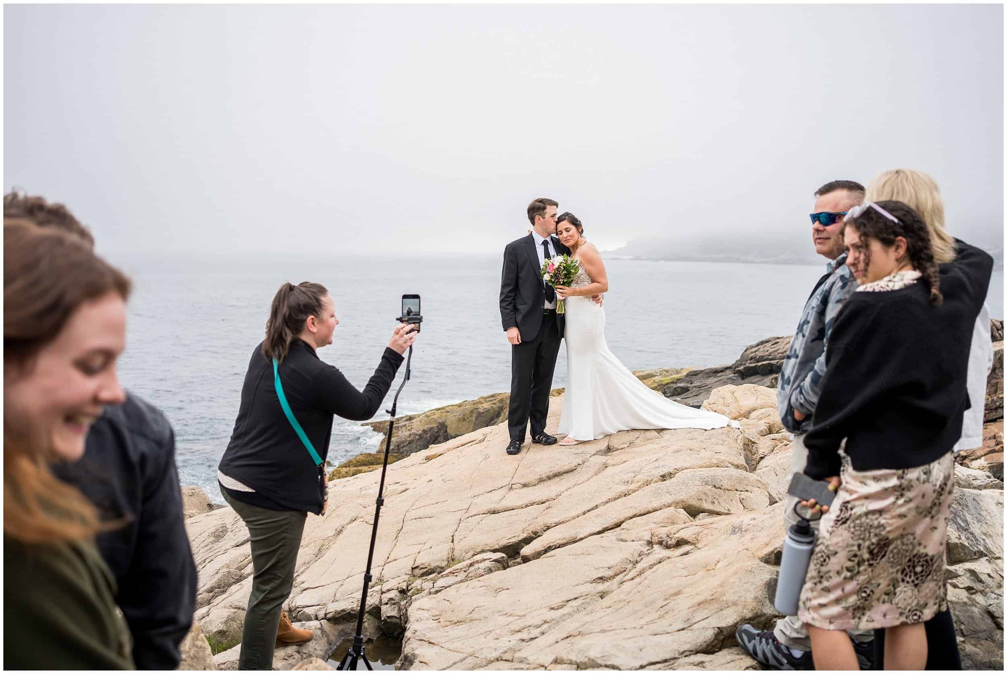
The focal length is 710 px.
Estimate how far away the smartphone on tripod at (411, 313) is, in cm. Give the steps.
Endpoints: (418, 294), (418, 332)
Actual span ~ 26.3 cm
Span in the image = 332 - 294 = 38 px
Distance = focal length * actual span / span in the image = 710 * 26.3 / 38 = 491.4 cm
